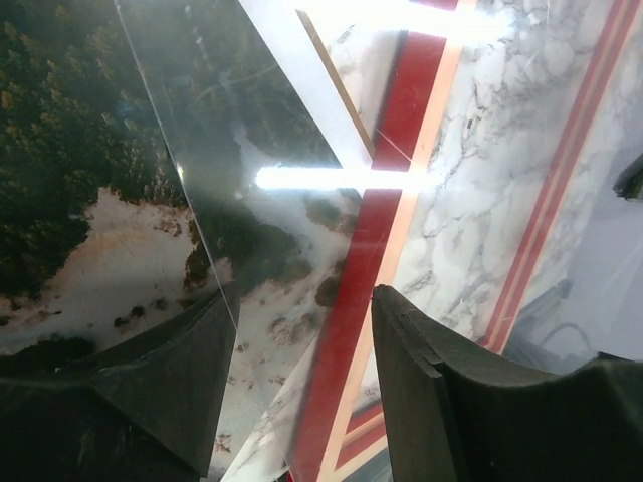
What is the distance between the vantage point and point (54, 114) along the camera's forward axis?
93mm

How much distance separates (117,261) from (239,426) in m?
0.109

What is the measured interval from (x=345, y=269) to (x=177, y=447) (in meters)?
0.127

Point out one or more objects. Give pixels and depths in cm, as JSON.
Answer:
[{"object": "red frame strip", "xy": [377, 252], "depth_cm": 18.5}]

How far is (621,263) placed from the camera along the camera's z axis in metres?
0.697

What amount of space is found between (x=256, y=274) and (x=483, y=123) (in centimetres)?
19.9

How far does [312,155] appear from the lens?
157mm

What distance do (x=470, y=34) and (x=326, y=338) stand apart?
0.186 metres

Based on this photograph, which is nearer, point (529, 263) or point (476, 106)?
point (476, 106)

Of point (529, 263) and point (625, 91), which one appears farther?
point (625, 91)

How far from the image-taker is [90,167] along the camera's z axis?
10.2 cm

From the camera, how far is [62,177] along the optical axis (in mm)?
98

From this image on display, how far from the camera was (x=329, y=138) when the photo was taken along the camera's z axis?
6.29 inches

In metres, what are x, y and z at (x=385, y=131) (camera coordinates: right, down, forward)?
(0.028, -0.053, 0.182)

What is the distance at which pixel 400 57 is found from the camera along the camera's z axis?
6.99 inches

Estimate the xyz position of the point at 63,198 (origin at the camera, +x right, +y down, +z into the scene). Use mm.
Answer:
(-67, -12, 100)

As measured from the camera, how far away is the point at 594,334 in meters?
0.745

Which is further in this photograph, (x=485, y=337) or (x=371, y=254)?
(x=485, y=337)
